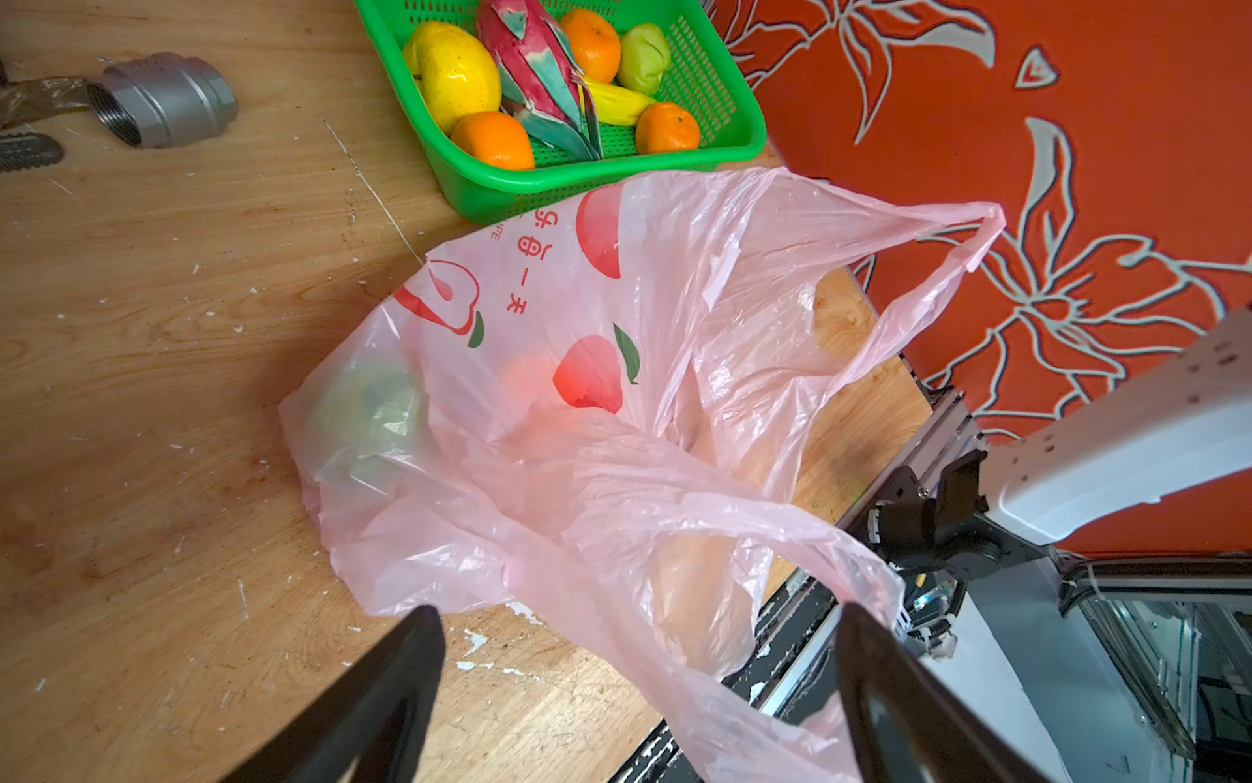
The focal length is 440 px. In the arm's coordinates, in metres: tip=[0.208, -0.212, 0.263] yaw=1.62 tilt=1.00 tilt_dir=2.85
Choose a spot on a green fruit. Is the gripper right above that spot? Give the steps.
Green fruit: pixel (372, 413)
Where the gripper would land: (467, 612)
Error right in the image ≈ -0.074 m
Error up in the image ≈ 0.095 m
Image right, in the arm's axes = (cos(yaw), sin(yaw)) = (cos(1.62), sin(1.62)) = (-0.049, 0.999)
Image up, in the arm's axes = (-sin(yaw), cos(yaw)) = (-0.999, -0.049)
Move = error right · image right + error up · image up = -0.074 · (-0.049, 0.999) + 0.095 · (-0.999, -0.049) = (-0.091, -0.079) m
Goal = tip + move = (0.208, -0.212) + (-0.091, -0.079) = (0.117, -0.291) m
Distance to move = √((-0.091)² + (-0.079)²) = 0.121 m
Lined up (within 0.02 m)? 0.121 ≥ 0.02, so no
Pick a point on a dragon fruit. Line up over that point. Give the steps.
Dragon fruit: pixel (535, 76)
Where the gripper would land: (467, 612)
Error right in the image ≈ -0.013 m (measured parallel to the ground, though from here the point appears right of the landing spot)
Error up in the image ≈ 0.403 m
Image right, in the arm's axes = (cos(yaw), sin(yaw)) = (cos(1.62), sin(1.62)) = (-0.049, 0.999)
Image up, in the arm's axes = (-sin(yaw), cos(yaw)) = (-0.999, -0.049)
Move = error right · image right + error up · image up = -0.013 · (-0.049, 0.999) + 0.403 · (-0.999, -0.049) = (-0.402, -0.033) m
Goal = tip + move = (0.208, -0.212) + (-0.402, -0.033) = (-0.194, -0.245) m
Distance to move = √((-0.402)² + (-0.033)²) = 0.403 m
Lined up before the move (within 0.02 m)? 0.403 ≥ 0.02, so no
